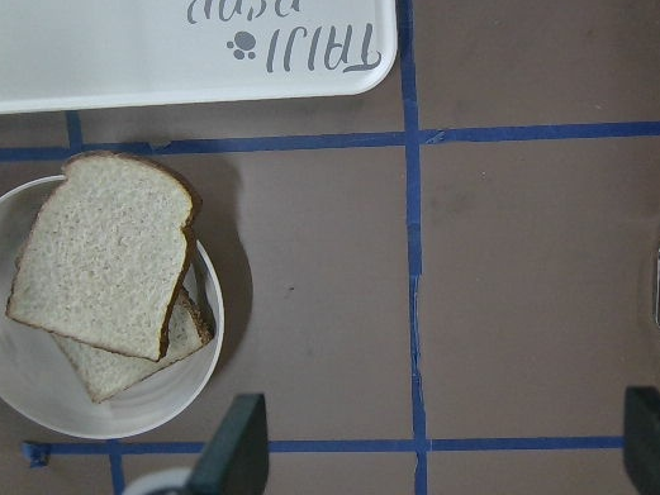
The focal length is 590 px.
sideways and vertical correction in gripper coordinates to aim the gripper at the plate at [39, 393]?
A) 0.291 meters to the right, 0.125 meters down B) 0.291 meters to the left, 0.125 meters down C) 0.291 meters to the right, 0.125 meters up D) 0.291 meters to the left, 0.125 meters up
B
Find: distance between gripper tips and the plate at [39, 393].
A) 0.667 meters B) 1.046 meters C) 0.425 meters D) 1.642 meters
C
